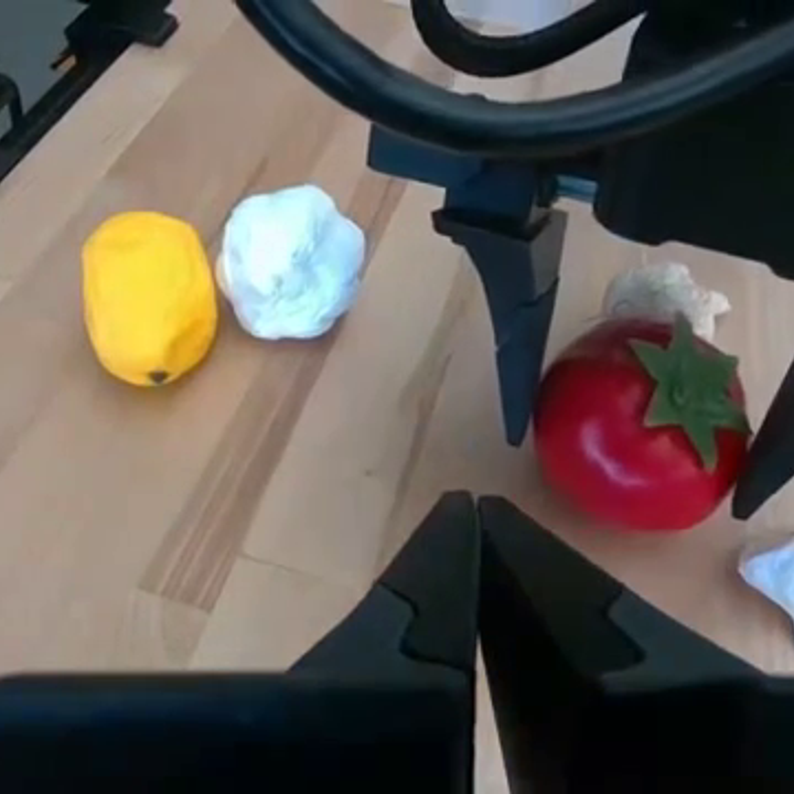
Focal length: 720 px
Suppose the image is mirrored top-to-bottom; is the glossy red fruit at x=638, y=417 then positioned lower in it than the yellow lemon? no
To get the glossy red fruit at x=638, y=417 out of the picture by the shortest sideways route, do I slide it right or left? right
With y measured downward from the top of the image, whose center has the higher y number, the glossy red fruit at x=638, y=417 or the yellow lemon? the glossy red fruit
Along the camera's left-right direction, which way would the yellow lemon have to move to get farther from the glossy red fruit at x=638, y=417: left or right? left
